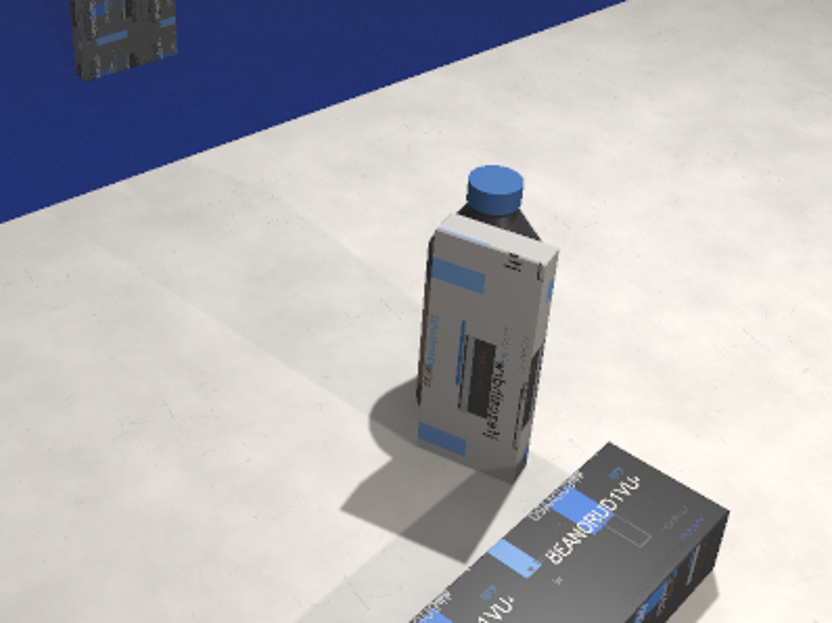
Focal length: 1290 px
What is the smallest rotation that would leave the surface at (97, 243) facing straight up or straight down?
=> 0°
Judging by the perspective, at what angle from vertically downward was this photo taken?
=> 53°
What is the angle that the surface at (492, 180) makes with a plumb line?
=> 89°
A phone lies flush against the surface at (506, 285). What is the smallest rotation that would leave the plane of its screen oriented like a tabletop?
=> 90°
